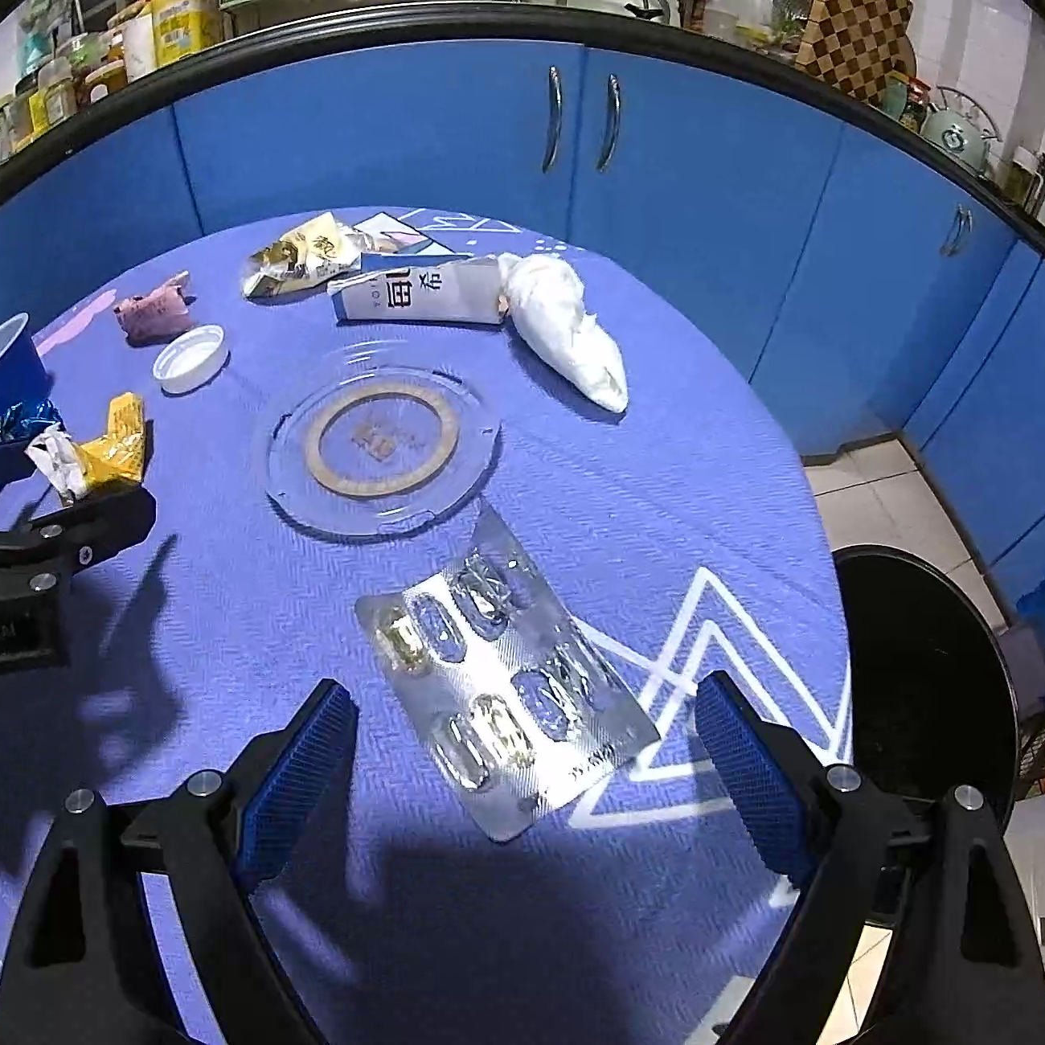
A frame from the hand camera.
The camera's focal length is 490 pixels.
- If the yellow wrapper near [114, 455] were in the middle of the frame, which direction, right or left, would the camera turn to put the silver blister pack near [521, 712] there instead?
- Right.
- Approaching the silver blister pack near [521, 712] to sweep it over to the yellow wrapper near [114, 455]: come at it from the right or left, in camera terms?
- Right.
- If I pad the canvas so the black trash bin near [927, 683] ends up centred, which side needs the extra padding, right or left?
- Right.
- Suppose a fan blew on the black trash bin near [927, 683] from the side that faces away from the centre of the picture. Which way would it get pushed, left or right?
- Left.
